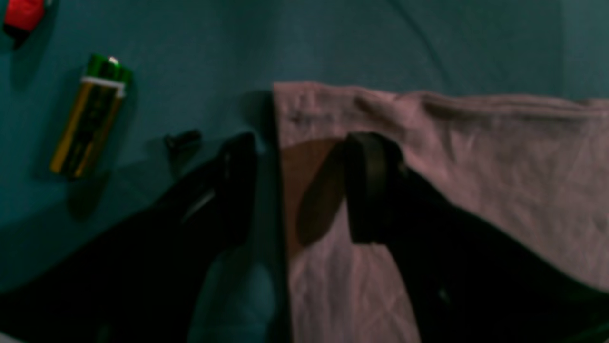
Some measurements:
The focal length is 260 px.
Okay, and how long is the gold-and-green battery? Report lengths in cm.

5.3 centimeters

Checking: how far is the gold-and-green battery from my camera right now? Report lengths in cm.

10.4 centimeters

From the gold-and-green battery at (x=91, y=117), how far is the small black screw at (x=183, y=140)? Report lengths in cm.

3.7 centimeters

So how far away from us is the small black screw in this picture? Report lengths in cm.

11.0 centimeters

